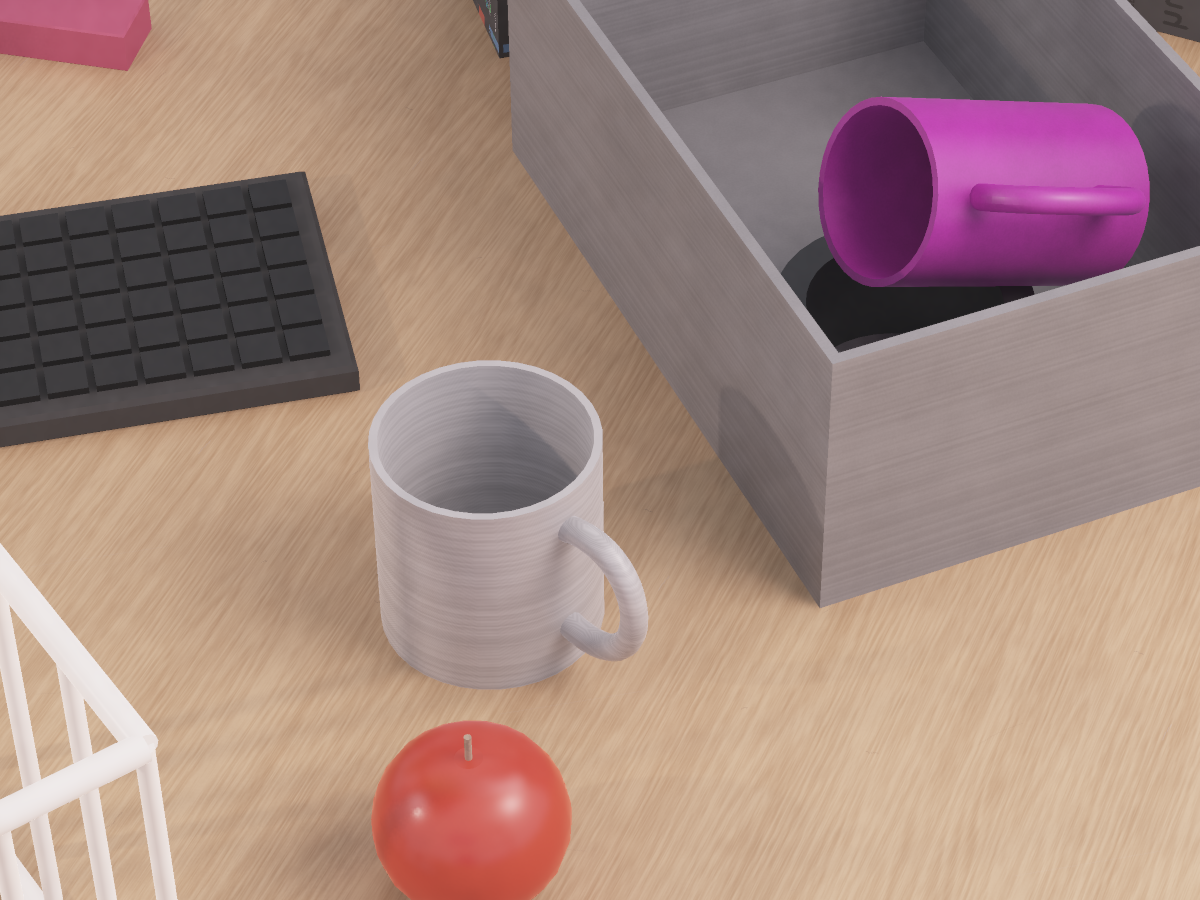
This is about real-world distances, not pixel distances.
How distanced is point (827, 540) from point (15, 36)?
48.5 cm

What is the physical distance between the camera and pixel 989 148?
3.969 feet

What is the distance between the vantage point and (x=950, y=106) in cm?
121.9

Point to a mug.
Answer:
(500, 566)

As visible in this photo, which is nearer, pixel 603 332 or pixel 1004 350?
pixel 1004 350

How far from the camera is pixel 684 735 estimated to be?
3.874ft

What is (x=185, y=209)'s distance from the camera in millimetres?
1374

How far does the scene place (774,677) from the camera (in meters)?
1.20

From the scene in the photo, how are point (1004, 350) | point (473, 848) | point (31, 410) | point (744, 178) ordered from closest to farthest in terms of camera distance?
point (473, 848) < point (1004, 350) < point (31, 410) < point (744, 178)

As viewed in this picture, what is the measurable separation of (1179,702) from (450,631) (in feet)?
0.86

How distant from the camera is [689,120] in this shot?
143.8cm

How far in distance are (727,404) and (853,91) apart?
0.808 feet

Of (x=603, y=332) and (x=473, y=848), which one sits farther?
(x=603, y=332)

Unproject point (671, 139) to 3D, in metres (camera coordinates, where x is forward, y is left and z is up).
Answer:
(1.238, -0.027, 0.115)

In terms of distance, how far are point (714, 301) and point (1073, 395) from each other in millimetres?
138

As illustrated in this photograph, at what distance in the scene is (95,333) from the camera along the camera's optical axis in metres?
1.32

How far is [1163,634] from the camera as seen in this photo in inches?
47.84

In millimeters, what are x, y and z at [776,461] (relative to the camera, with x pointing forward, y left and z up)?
(1226, -65, -4)
